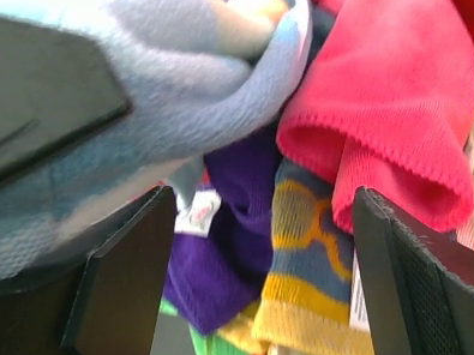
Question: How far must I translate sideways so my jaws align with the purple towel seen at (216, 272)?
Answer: 1.0 inches to the left

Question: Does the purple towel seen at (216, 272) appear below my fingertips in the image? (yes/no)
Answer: yes

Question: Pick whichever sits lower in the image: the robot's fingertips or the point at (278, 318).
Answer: the point at (278, 318)

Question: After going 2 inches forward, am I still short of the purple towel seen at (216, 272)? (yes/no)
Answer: no

